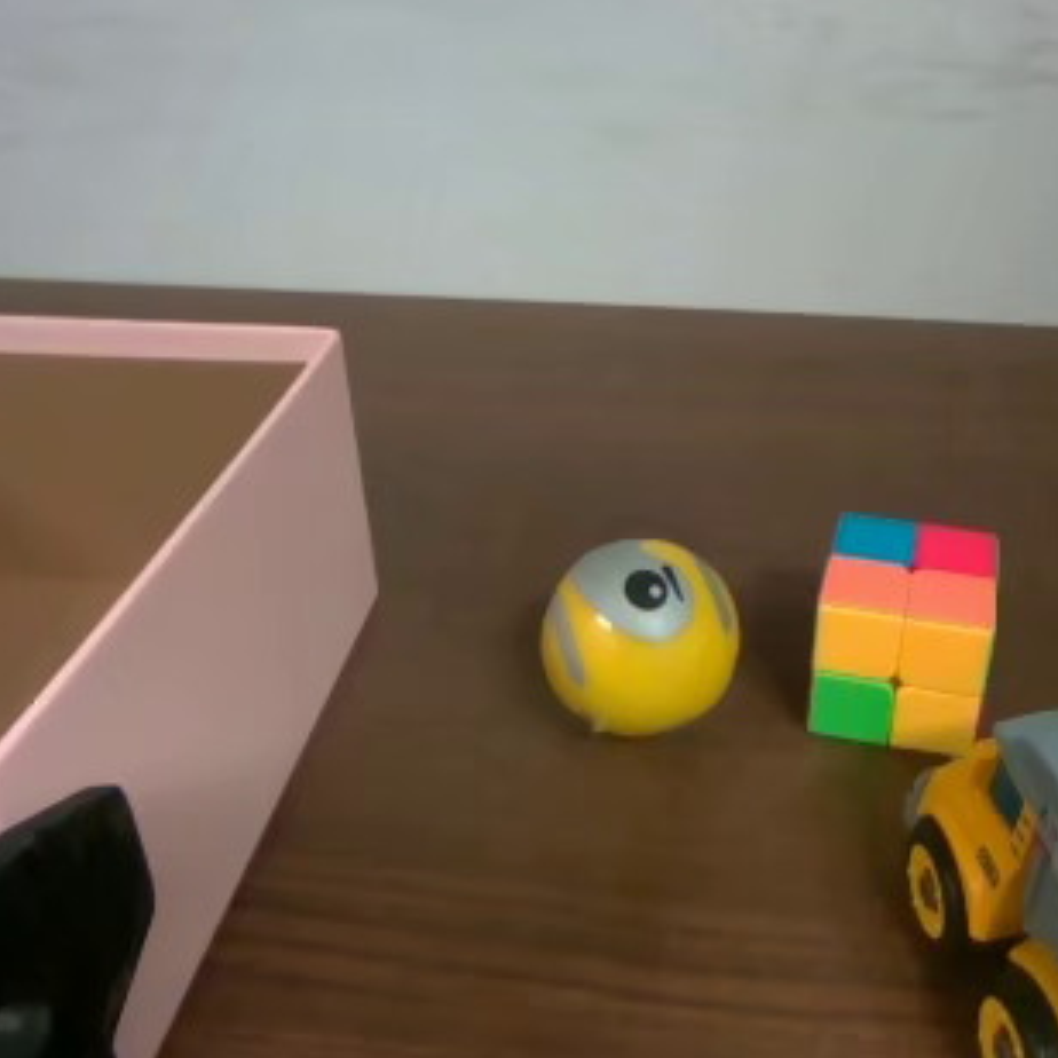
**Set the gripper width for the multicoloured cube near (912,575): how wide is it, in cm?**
The estimated width of the multicoloured cube near (912,575) is 4.7 centimetres.

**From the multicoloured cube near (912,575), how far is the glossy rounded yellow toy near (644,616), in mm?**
Straight-line distance, the multicoloured cube near (912,575) to the glossy rounded yellow toy near (644,616): 81 millimetres.

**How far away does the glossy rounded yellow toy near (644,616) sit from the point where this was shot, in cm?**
The glossy rounded yellow toy near (644,616) sits 30.6 centimetres from the camera.

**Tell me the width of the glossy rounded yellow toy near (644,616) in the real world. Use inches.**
The glossy rounded yellow toy near (644,616) measures 2.2 inches across.

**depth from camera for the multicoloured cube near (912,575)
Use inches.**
Along the camera's viewing axis, the multicoloured cube near (912,575) is 12.9 inches out.

